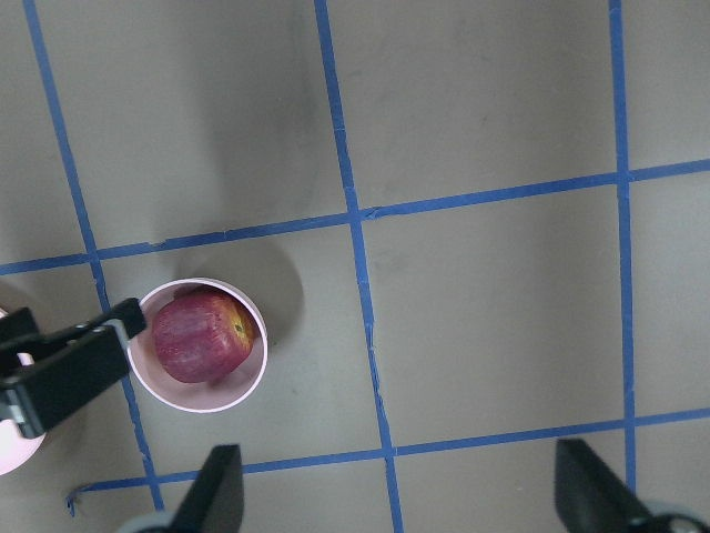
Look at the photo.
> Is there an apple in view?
yes
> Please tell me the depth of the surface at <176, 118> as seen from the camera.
447 millimeters
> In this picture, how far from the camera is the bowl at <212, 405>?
455 millimeters
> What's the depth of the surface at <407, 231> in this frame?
464 millimeters
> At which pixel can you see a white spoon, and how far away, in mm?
can't see any white spoon
